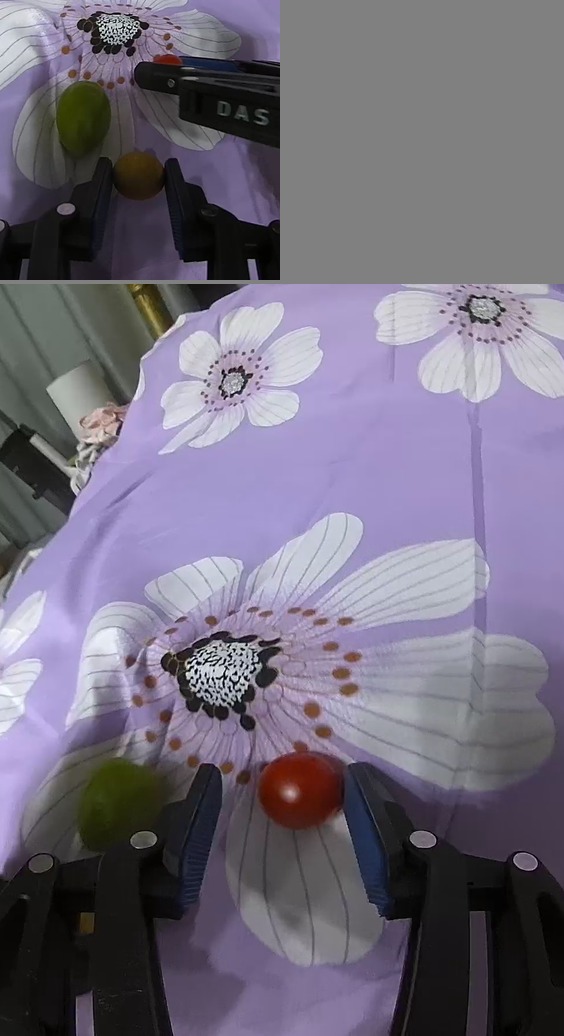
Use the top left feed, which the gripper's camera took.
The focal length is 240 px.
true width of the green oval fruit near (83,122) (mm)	32
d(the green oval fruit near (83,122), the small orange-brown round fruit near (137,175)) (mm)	40
